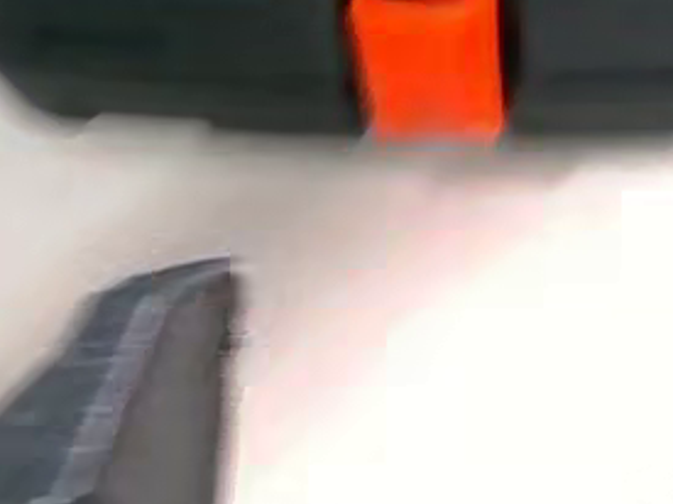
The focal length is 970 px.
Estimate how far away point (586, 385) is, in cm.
19.5
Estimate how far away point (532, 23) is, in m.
0.174
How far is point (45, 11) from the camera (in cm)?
19.4
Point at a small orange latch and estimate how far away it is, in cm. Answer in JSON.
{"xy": [429, 55], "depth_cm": 17.2}
